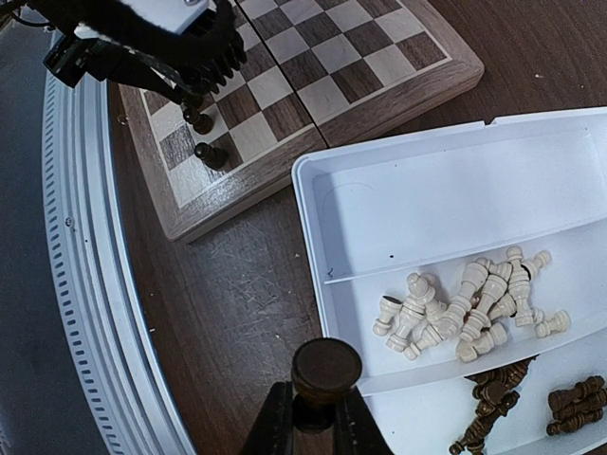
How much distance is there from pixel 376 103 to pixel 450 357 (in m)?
0.193

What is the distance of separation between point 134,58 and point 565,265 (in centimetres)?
33.6

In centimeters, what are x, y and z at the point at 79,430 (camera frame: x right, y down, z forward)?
(-27.7, 24.9, 26.3)

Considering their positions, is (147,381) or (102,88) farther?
(102,88)

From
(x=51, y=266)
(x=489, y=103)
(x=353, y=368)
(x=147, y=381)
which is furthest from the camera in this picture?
(x=51, y=266)

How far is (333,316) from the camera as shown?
0.705 ft

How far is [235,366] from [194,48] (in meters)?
0.228

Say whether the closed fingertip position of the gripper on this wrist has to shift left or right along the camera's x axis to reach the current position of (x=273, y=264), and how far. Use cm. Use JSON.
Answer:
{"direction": "left", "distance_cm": 2.8}

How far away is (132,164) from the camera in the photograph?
28.0 cm

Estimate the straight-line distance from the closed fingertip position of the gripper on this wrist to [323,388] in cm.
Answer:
2.9

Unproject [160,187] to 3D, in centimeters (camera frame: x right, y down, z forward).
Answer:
(-12.0, -3.1, 24.2)

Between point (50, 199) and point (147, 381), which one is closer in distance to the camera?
point (147, 381)

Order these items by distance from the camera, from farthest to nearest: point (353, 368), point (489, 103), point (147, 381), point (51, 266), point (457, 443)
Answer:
point (51, 266) → point (147, 381) → point (489, 103) → point (457, 443) → point (353, 368)

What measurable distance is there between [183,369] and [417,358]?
19.6 centimetres

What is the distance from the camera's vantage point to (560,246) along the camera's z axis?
0.655ft

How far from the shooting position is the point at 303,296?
238 millimetres

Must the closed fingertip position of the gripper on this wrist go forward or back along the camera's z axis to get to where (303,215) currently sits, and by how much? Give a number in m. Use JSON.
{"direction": "forward", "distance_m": 0.109}

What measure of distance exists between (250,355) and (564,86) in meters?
0.366

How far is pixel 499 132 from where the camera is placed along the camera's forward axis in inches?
7.73

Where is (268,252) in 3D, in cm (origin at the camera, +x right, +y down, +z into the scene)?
(-3.0, 2.1, 24.6)

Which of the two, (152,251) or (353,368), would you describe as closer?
(353,368)

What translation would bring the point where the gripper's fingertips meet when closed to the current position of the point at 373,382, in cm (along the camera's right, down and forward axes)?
(4.5, 5.8, 11.6)

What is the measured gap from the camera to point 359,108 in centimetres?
21.8

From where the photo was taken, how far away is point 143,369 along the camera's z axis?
0.840 feet

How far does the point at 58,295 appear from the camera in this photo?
0.283 metres

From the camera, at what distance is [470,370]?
0.598 feet

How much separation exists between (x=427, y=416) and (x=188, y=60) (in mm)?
271
